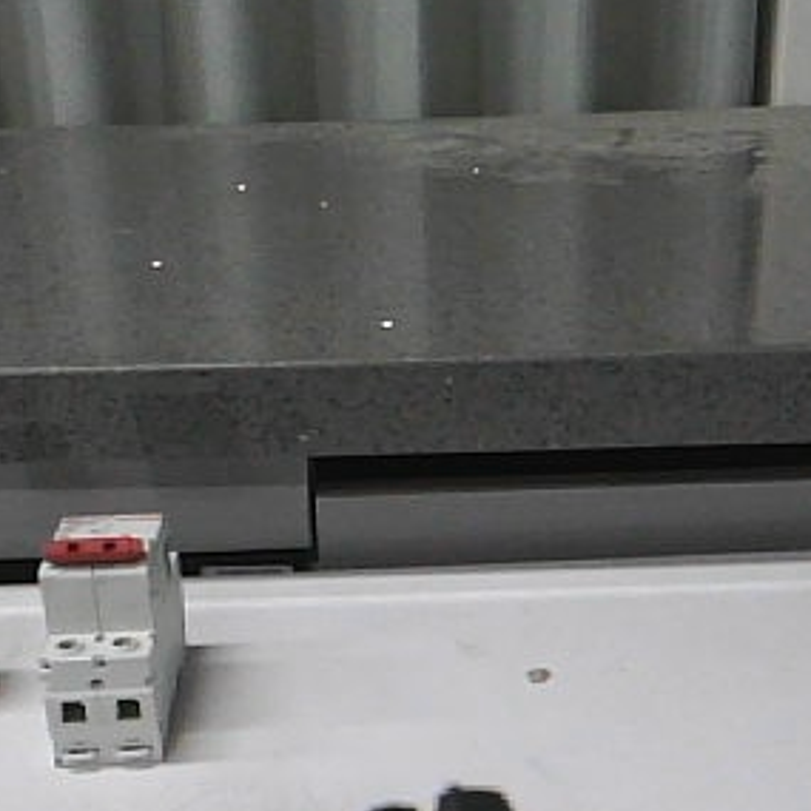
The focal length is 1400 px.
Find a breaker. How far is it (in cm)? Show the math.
Position in the image: (112, 601)
Opposite edges: (108, 515), (116, 763)
Size in pixels = sqrt((116 - 108)^2 + (763 - 515)^2) = 248 px
Real size: about 8.2 cm
Distance = focal length * real size / size in pixels = 1400 * 8.2 / 248 = 46.3 cm
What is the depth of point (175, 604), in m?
0.49
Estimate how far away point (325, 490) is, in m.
0.57
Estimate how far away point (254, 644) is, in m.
0.53
